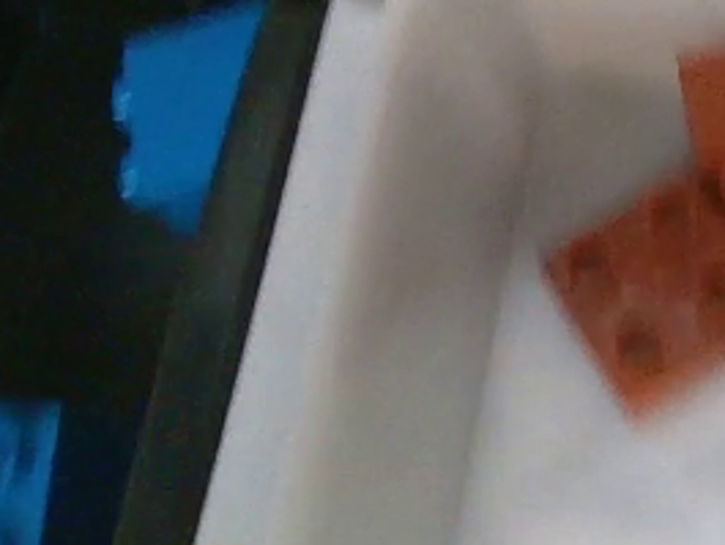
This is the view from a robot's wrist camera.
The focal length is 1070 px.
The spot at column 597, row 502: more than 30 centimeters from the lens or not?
No
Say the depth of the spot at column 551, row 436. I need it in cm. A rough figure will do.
20 centimeters
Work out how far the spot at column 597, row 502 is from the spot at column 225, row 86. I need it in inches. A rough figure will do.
4 inches
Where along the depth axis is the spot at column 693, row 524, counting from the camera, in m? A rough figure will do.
0.18 meters
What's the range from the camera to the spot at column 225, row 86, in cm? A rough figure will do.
20 centimeters
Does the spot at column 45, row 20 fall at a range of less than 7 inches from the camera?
No
